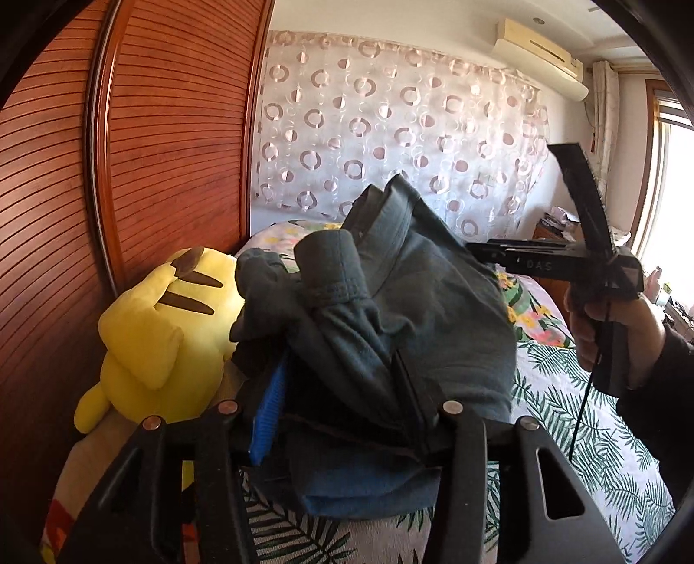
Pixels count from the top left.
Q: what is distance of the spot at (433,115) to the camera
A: Around 1.529 meters.
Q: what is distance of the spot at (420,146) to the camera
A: Around 1.674 meters.
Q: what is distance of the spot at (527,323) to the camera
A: Around 0.888 meters.
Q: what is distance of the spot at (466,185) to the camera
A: Around 1.759 meters.
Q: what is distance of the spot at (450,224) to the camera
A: Around 1.929 meters.
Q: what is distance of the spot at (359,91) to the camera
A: Around 1.504 meters.
